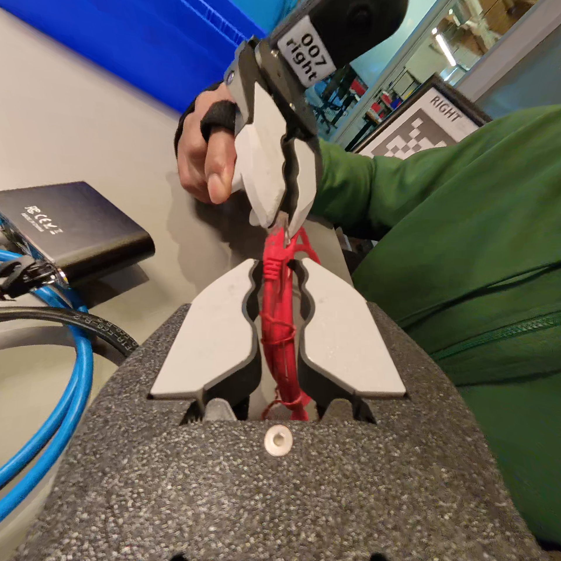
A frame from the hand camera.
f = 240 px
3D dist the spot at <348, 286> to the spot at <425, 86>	0.802m
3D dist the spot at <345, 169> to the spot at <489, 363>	0.285m
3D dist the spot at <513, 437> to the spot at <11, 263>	0.361m
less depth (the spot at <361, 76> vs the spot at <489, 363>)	The spot at <489, 363>
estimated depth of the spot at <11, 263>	0.110m
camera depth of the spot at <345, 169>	0.342m
